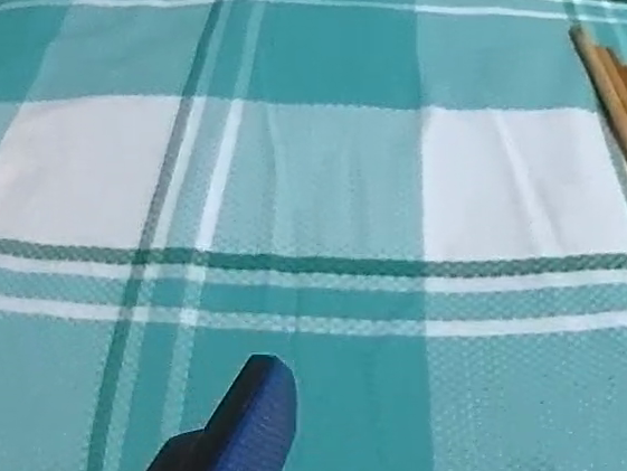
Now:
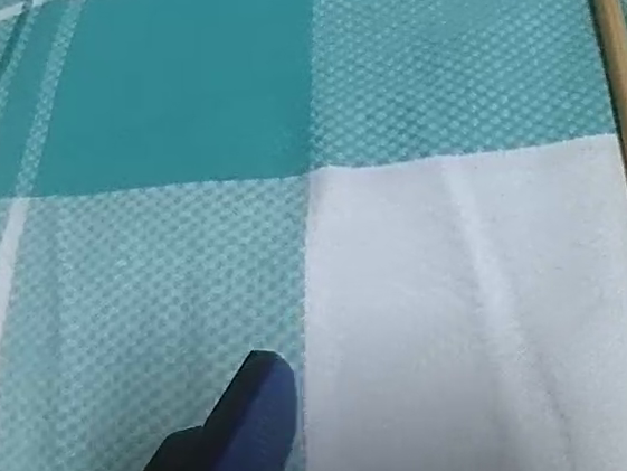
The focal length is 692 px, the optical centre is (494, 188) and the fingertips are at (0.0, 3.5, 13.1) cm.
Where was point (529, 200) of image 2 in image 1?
[537, 133]
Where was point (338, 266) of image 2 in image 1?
[439, 152]
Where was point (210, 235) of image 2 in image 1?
[365, 130]
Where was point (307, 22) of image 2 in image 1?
[414, 38]
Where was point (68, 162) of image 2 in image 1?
[270, 86]
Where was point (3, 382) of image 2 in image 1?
[231, 187]
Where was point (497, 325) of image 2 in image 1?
[523, 187]
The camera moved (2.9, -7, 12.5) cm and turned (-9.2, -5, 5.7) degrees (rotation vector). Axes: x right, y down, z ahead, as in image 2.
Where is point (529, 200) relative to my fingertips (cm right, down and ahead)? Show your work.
Match in image 1: (537, 133)
Lens distortion: small
Without the rotation = (537, 133) rotated by (9.2, 5, -5.7) degrees = (589, 11)
Parallax in y = 11 - 200 = -189 px
Pixels from centre = 11 - 188 = -177 px
Depth = (focal length * move down - pixels from centre * move ahead) / parallax = (692 * (-7) - (-177) * 12.5) / (-189) = (-4844 - (-2212.5)) / (-189) = -2631.5 / (-189) = 13.9 cm
Right of the camera = (x - centre x) * depth / focal length = (529 - 494) * 13.9 / 692 = 0.7 cm
Down from the camera = (y - centre y) * depth / focal length = (200 - 188) * 13.9 / 692 = 0.2 cm
From the fingertips = (right, down, depth) - fingertips = (0.7, 0.2, 13.9) - (0.0, 3.5, 13.1) = (0.7, -3.3, 0.8) cm
Would the fingertips close on that exact spot? no
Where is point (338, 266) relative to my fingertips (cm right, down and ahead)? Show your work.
Match in image 1: (439, 152)
Lens distortion: small
Without the rotation = (439, 152) rotated by (9.2, 5, -5.7) degrees = (490, 42)
Parallax in y = 42 - 266 = -224 px
Pixels from centre = 42 - 188 = -146 px
Depth = (focal length * move down - pixels from centre * move ahead) / parallax = (692 * (-7) - (-146) * 12.5) / (-224) = (-4844 - (-1825)) / (-224) = -3019 / (-224) = 13.5 cm
Right of the camera = (x - centre x) * depth / focal length = (338 - 494) * 13.5 / 692 = -3.0 cm
Down from the camera = (y - centre y) * depth / focal length = (266 - 188) * 13.5 / 692 = 1.5 cm
From the fingertips = (right, down, depth) - fingertips = (-3.0, 1.5, 13.5) - (0.0, 3.5, 13.1) = (-3.0, -2.0, 0.4) cm
Would the fingertips close on that exact spot? maybe
